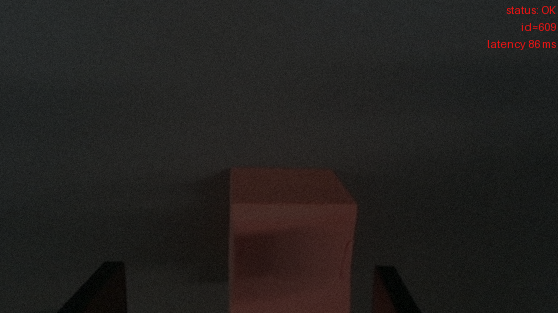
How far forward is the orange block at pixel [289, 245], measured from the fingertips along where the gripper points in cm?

2.6 cm

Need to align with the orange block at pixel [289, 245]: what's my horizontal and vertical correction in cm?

right 1.6 cm, then up 0.8 cm

